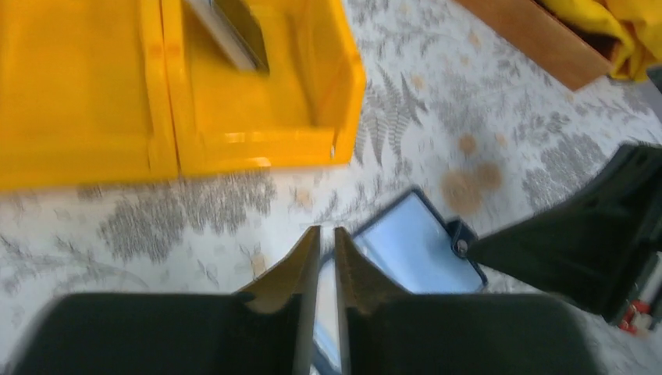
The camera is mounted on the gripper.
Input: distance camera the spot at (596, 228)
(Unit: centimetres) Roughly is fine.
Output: Roughly 20 cm.
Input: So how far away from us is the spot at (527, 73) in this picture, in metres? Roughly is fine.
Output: Its depth is about 0.41 m.
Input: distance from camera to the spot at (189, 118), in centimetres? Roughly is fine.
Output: Estimated at 20 cm.
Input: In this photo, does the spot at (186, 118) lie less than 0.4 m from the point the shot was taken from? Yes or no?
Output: Yes.
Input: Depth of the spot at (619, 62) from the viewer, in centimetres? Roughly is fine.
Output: About 43 cm.
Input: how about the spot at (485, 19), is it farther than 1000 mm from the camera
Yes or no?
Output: No.
